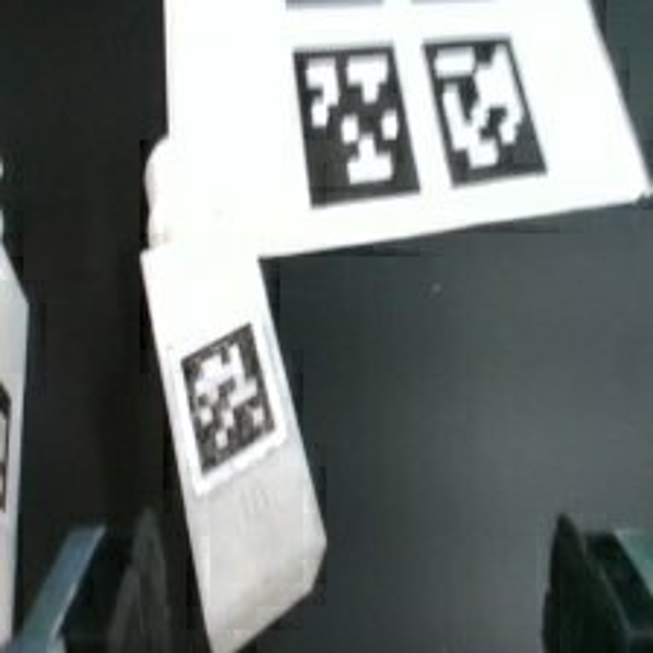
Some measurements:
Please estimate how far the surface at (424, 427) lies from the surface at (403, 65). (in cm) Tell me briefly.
I'd say 9.7 cm.
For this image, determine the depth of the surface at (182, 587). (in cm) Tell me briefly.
Looks like 13.4 cm.
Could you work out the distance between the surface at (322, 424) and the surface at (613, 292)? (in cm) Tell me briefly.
Straight line: 12.6 cm.
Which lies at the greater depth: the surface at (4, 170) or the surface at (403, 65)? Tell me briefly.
The surface at (403, 65) is the more distant one.
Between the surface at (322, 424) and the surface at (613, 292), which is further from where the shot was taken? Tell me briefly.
The surface at (613, 292) is the farther one.
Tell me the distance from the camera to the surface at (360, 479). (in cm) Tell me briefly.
About 15.1 cm.
